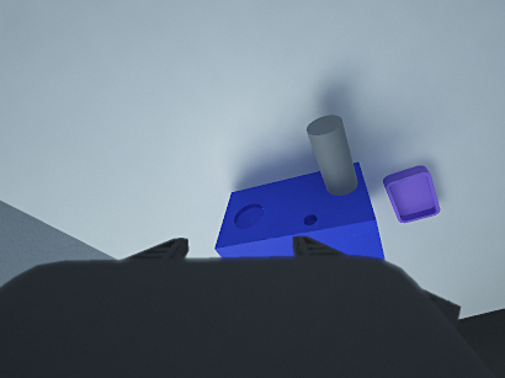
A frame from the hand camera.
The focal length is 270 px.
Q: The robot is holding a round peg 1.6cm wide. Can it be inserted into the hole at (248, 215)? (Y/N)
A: Y
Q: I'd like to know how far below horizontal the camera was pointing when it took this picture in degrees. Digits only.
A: 47
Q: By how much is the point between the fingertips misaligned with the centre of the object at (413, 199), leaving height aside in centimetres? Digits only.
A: 18.7
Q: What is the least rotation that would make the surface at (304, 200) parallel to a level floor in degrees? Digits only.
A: 90
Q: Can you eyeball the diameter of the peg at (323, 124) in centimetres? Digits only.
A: 3.0
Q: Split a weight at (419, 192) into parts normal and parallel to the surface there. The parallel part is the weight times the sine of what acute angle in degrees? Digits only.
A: 0
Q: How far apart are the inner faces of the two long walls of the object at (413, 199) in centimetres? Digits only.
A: 3.7
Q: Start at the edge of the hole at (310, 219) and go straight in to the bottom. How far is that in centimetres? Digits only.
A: 0.8
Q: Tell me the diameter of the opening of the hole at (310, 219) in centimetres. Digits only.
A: 1.2
